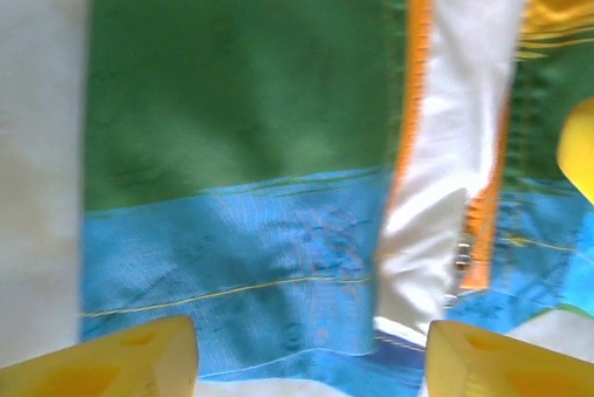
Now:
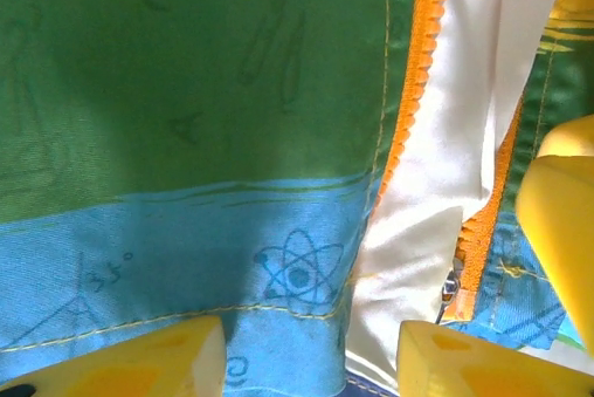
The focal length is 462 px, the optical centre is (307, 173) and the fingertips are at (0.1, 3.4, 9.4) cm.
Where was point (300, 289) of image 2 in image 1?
[340, 259]
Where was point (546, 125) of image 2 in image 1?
[530, 118]
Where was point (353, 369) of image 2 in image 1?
[386, 329]
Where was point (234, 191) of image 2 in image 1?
[286, 184]
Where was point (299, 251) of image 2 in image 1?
[338, 228]
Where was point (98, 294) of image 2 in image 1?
[188, 268]
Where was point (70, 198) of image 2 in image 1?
[169, 189]
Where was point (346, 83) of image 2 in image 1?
[363, 98]
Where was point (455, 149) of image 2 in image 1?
[455, 142]
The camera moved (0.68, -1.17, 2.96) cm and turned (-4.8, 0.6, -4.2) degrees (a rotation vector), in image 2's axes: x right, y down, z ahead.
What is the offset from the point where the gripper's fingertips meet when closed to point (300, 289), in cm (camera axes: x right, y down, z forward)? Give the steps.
Match in image 1: (340, 259)
Lens distortion: small
Corrected for the turn = (340, 259) rotated by (4.8, -0.6, 4.2) degrees = (330, 221)
Shift in y = 221 - 289 = -68 px
Pixels from centre = 221 - 173 = 48 px
Depth = (focal length * move down - pixels from centre * move ahead) / shift = (462 * (-1.17) - 48 * 2.96) / (-68) = (-540.54 - 142.08) / (-68) = -682.62 / (-68) = 10.0 cm
Right of the camera = (x - centre x) * depth / focal length = (300 - 307) * 10.0 / 462 = -0.2 cm
Down from the camera = (y - centre y) * depth / focal length = (289 - 173) * 10.0 / 462 = 2.5 cm
Offset = (right, down, depth) - fingertips = (-0.2, 2.5, 10.0) - (0.1, 3.4, 9.4) = (-0.3, -0.9, 0.6) cm
Between the fingers? maybe
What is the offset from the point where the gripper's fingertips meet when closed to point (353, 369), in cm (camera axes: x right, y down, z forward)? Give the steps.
Match in image 1: (386, 329)
Lens distortion: small
Corrected for the turn = (386, 329) rotated by (4.8, -0.6, 4.2) degrees = (369, 292)
Shift in y = 292 - 369 = -77 px
Pixels from centre = 292 - 173 = 119 px
Depth = (focal length * move down - pixels from centre * move ahead) / shift = (462 * (-1.17) - 119 * 2.96) / (-77) = (-540.54 - 352.24) / (-77) = -892.78 / (-77) = 11.6 cm
Right of the camera = (x - centre x) * depth / focal length = (353 - 307) * 11.6 / 462 = 1.2 cm
Down from the camera = (y - centre y) * depth / focal length = (369 - 173) * 11.6 / 462 = 4.9 cm
Offset = (right, down, depth) - fingertips = (1.2, 4.9, 11.6) - (0.1, 3.4, 9.4) = (1.1, 1.5, 2.2) cm
Between the fingers? no
